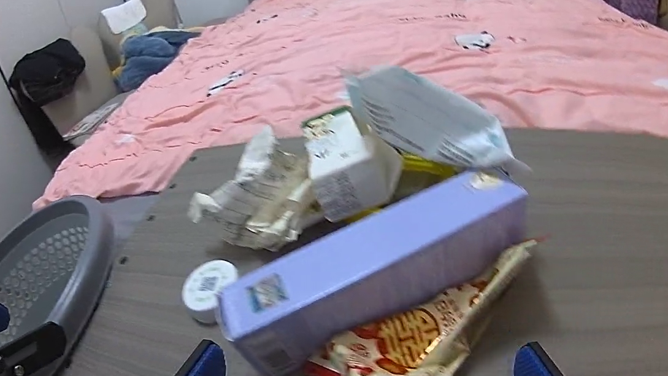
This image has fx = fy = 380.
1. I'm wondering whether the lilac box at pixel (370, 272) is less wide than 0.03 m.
No
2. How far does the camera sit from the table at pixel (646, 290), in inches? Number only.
6.5
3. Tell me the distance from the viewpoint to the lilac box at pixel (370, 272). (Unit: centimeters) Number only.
15.3
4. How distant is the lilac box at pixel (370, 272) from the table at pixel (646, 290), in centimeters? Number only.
15.2
